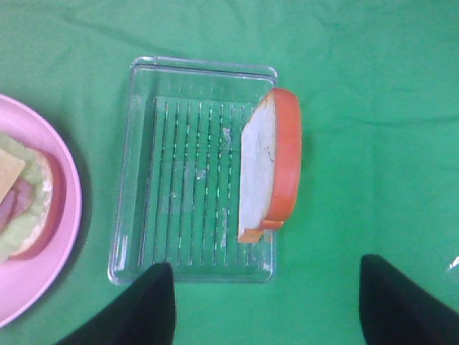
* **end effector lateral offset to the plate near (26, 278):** 19.3cm left
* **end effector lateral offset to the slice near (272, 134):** 1.1cm right
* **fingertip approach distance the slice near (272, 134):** 17.8cm
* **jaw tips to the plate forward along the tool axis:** 19.8cm
